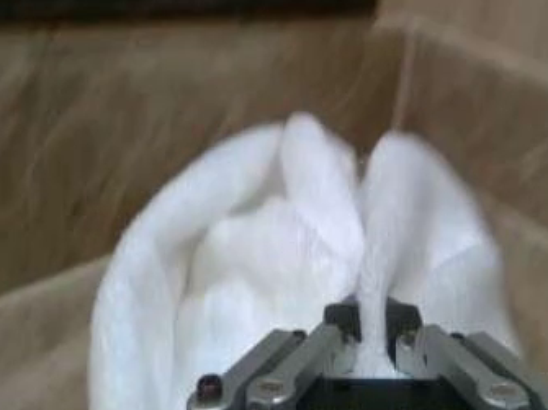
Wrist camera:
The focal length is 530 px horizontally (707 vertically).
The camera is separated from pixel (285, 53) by 45 centimeters.
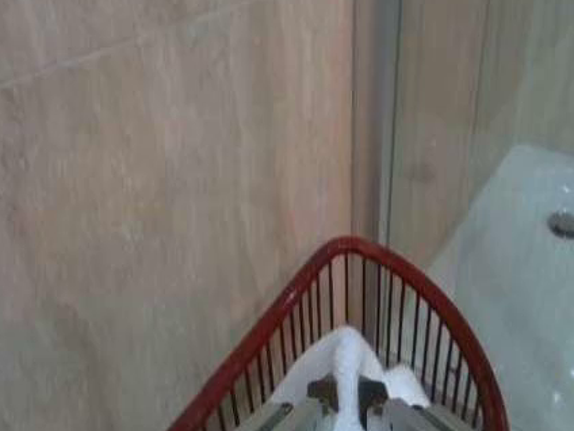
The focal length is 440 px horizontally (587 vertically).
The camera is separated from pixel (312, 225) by 49 centimeters.
